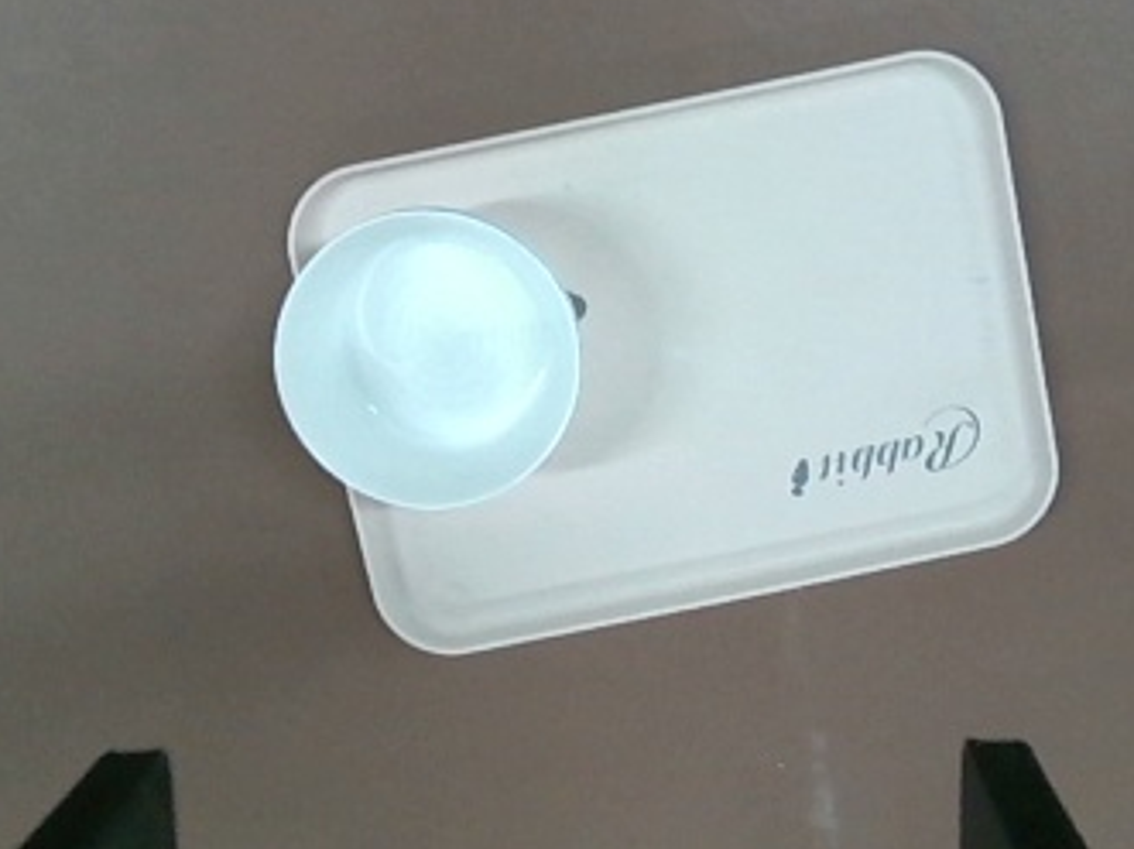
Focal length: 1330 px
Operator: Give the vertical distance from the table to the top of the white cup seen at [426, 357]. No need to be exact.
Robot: 2 inches.
